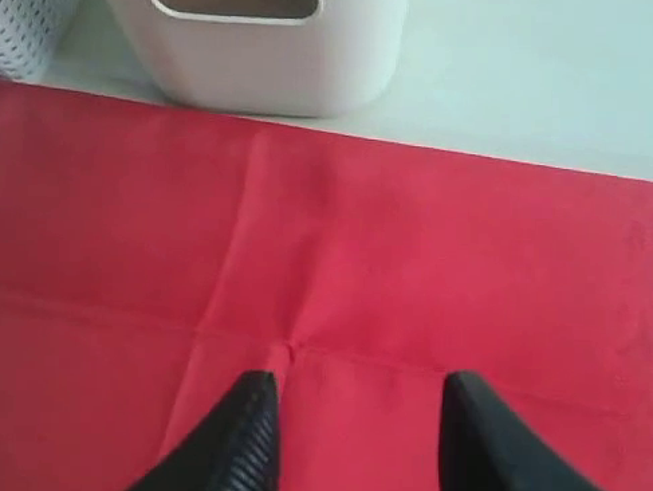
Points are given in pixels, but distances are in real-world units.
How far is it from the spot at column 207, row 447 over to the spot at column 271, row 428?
0.019 meters
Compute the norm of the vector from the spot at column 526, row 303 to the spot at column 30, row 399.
0.257 meters
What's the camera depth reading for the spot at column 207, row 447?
0.089 meters
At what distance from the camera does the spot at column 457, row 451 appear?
0.102 meters
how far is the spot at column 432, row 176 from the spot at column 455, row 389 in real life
0.280 meters
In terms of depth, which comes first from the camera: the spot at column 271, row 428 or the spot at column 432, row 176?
the spot at column 271, row 428
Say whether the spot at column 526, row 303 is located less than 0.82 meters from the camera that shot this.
yes
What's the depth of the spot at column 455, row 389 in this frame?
0.107 meters
